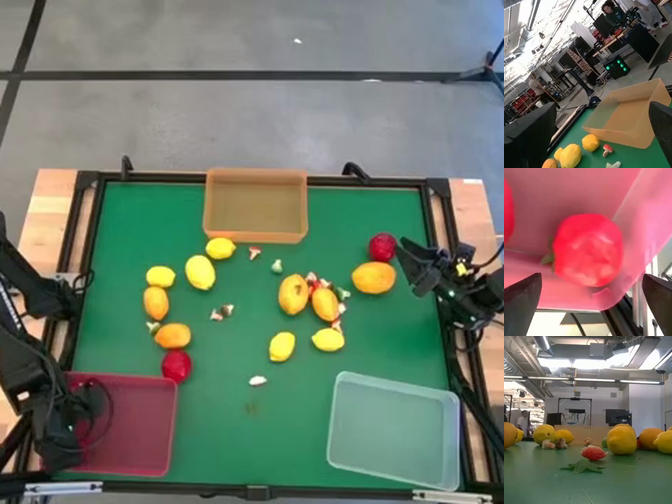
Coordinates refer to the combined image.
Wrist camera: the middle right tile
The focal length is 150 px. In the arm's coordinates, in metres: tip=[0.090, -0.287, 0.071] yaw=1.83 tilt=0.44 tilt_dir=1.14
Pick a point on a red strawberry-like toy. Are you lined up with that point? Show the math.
Red strawberry-like toy: pixel (587, 249)
Where the gripper would land: (575, 260)
Offset right in the picture ~ 0.011 m
Offset up in the picture ~ 0.009 m
Picture right, in the arm's axes = (cos(yaw), sin(yaw)) = (cos(1.83), sin(1.83)) = (-0.256, 0.967)
Picture up, in the arm's axes = (-sin(yaw), cos(yaw)) = (-0.967, -0.256)
Move = offset right * picture right + offset up * picture up = 0.011 * (-0.256, 0.967) + 0.009 * (-0.967, -0.256) = (-0.012, 0.008) m
Target = tip + move = (0.090, -0.287) + (-0.012, 0.008) = (0.078, -0.279) m
Distance to move = sqrt((-0.012)**2 + 0.008**2) = 0.014 m
Lined up (within 0.02 m)? 0.014 < 0.02, so yes
